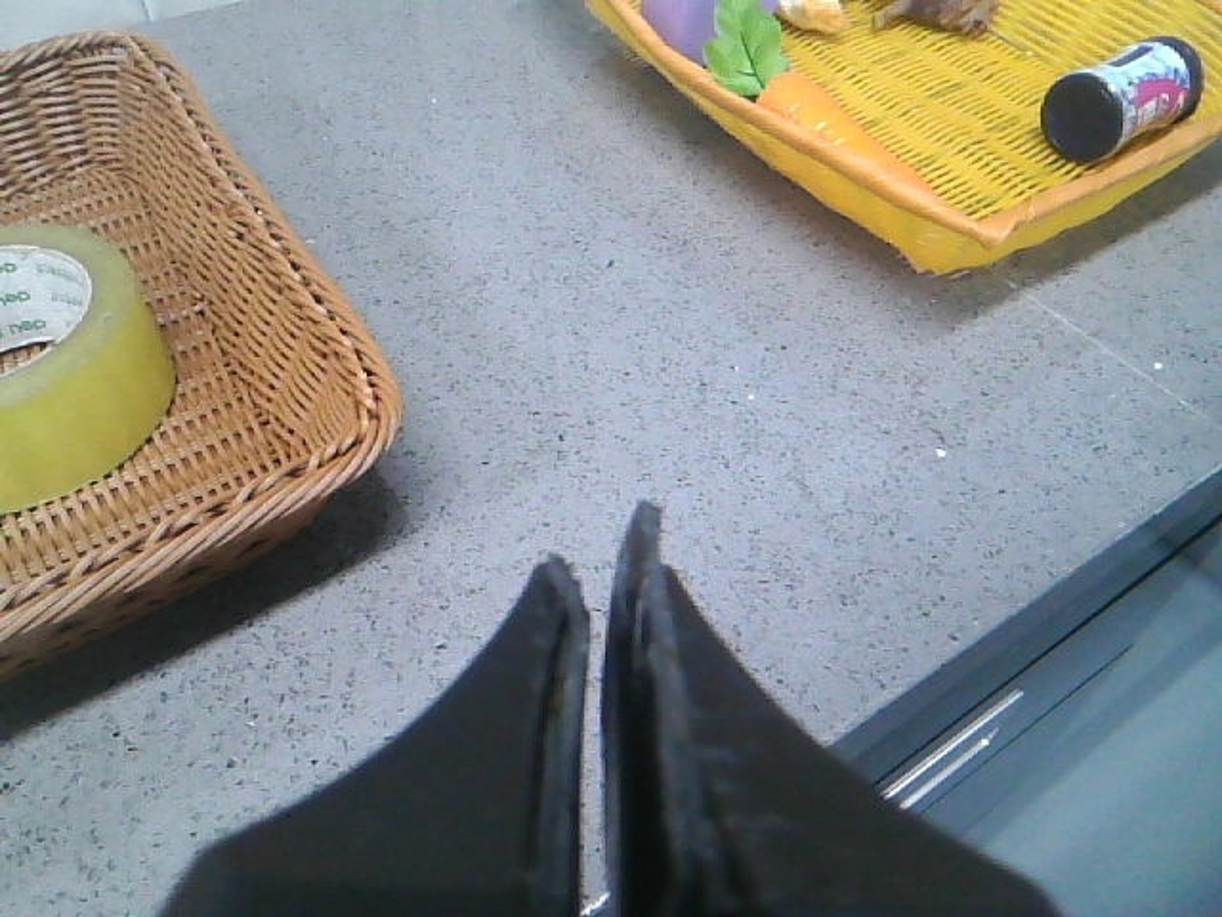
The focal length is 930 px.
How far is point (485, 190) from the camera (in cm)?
50.9
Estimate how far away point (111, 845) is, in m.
0.279
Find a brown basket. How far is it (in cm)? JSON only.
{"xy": [289, 383], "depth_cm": 36.1}
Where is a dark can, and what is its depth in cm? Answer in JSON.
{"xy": [1125, 98], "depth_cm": 47.4}
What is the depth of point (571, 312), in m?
0.440
